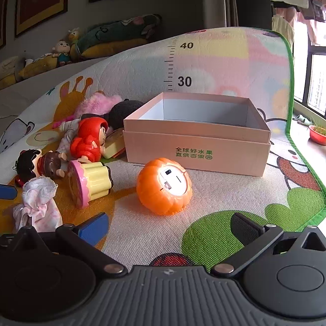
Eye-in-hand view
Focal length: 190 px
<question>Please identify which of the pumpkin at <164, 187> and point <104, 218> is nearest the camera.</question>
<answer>Point <104, 218> sits closer.</answer>
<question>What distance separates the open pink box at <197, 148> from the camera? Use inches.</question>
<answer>9.3 inches.</answer>
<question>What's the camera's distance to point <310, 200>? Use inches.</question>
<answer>The camera is 7.6 inches from point <310, 200>.</answer>
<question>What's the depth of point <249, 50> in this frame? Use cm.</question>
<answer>About 34.2 centimeters.</answer>
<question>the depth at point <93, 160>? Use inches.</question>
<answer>9.8 inches from the camera.</answer>
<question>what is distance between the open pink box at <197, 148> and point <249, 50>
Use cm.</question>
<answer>Just about 30.6 centimeters.</answer>
